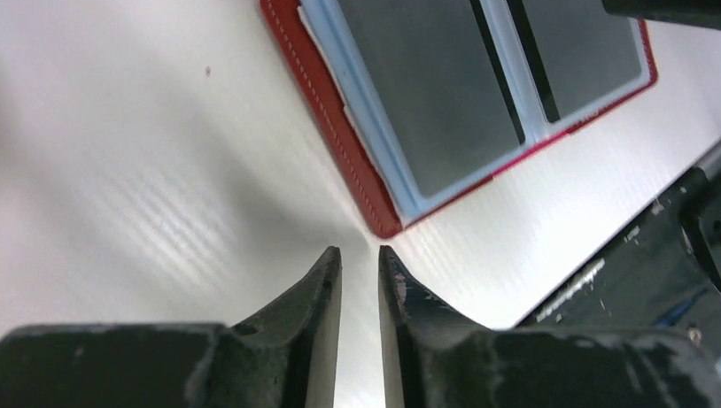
what is distance of point (302, 304) to the camera
(Unit: mm)
Approx. 89 mm

How far back from the lens is point (37, 87) (mm)?
Approx. 124 mm

At what distance from the camera does point (136, 182) appear (mm)?
Approx. 135 mm

Identify the one closer to the camera: point (546, 96) or point (177, 238).
Point (177, 238)

Find the distance between point (177, 238) and point (546, 96). (Unit: mm)
Approx. 160 mm

Estimate how far point (476, 178) lies from point (101, 296) in the physical scene. (Unit: mm)
Approx. 151 mm

